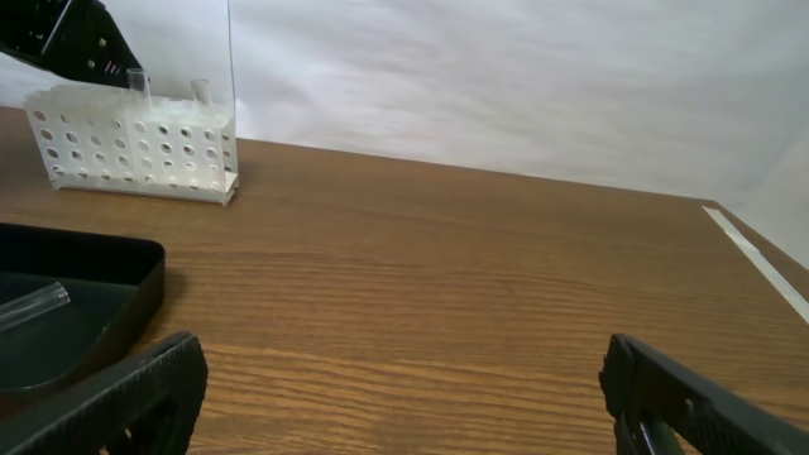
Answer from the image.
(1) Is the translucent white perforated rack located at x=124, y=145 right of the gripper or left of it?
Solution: left
